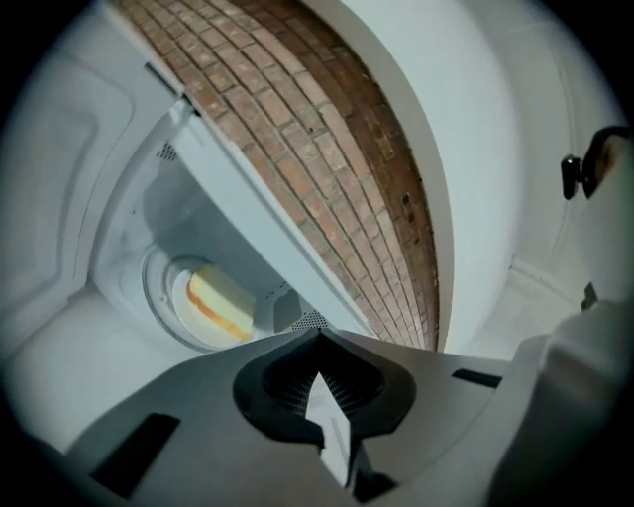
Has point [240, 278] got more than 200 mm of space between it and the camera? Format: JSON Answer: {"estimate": true}
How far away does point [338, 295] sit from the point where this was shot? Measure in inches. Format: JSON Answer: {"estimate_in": 6.3}
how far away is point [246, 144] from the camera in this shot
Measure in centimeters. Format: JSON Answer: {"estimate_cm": 30.0}
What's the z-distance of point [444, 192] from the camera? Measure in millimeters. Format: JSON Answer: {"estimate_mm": 359}
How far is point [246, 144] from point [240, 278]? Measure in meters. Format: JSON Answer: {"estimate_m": 0.346}
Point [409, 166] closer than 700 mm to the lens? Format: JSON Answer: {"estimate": true}
